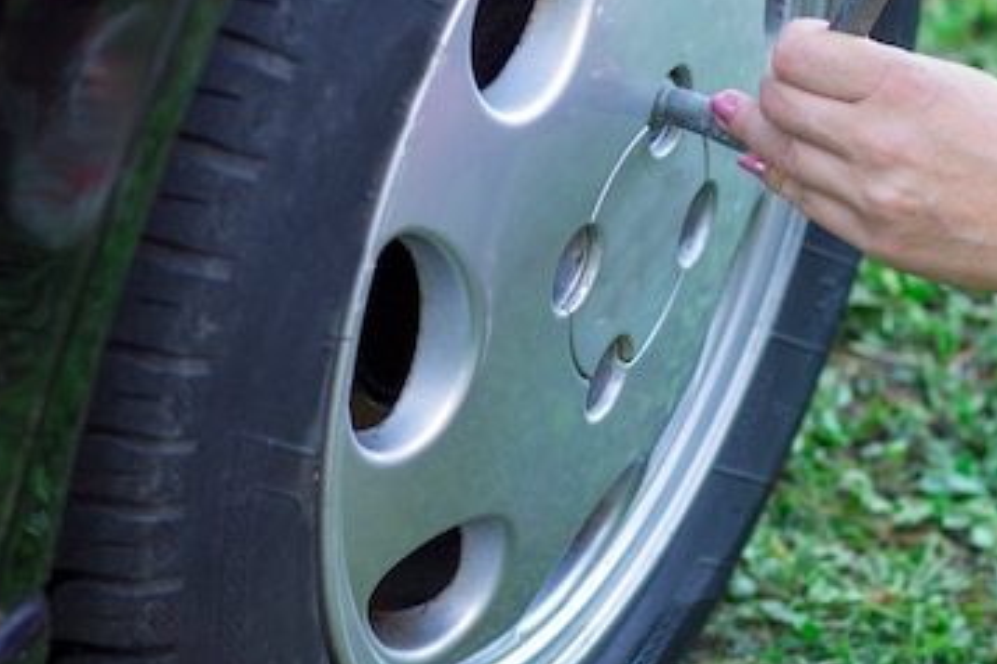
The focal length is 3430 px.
The spot at [291, 79] sits 1.21 metres from the camera.
The distance from the camera to the wheel center cap is 1.50 metres.
By my estimate, the spot at [196, 90] is 1.20 metres from the camera.
